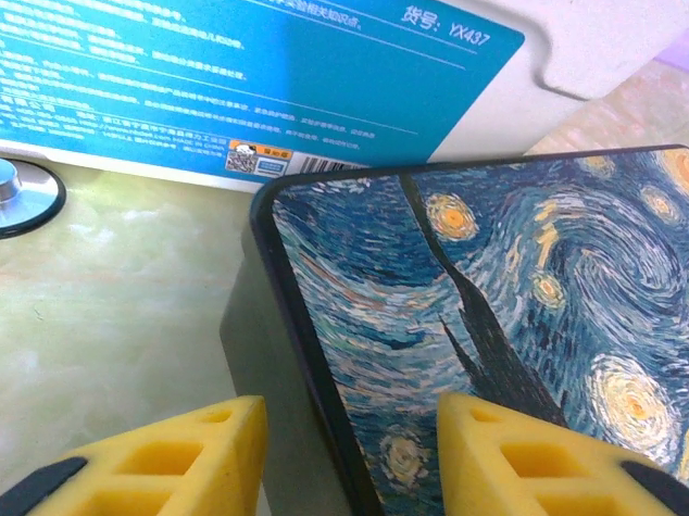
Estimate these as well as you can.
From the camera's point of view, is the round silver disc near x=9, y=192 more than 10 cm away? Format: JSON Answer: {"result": true}
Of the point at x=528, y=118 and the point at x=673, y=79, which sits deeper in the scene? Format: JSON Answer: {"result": "point at x=673, y=79"}
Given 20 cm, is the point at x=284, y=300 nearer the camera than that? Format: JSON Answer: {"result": true}
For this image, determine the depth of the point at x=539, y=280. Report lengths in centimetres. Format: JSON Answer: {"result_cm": 12.8}
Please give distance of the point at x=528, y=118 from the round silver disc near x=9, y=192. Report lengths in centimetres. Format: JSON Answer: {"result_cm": 19.7}
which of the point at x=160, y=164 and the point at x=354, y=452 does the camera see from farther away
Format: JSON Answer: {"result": "point at x=160, y=164"}
